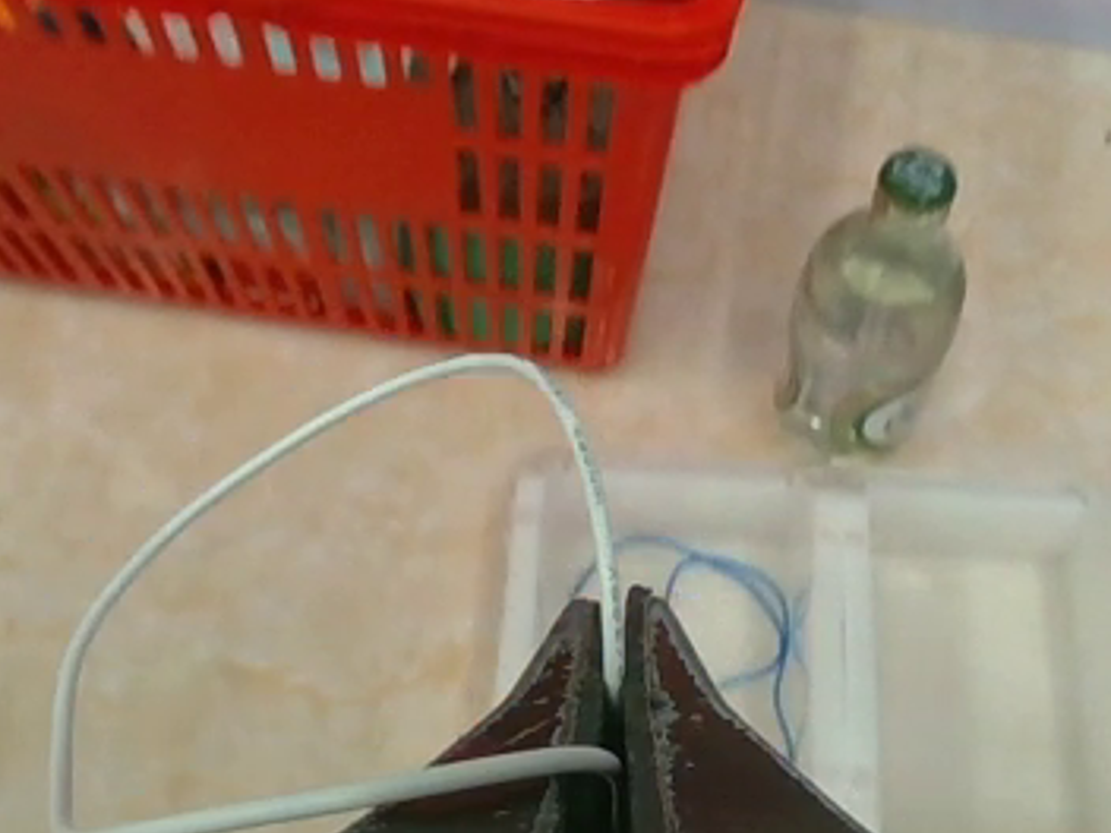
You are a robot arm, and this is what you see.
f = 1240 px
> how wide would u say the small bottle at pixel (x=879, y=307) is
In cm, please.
6.0 centimetres
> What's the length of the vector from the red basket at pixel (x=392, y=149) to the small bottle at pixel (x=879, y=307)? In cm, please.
18.7 centimetres
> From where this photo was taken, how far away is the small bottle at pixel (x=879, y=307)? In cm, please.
46.3 centimetres
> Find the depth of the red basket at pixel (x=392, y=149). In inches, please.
17.5 inches
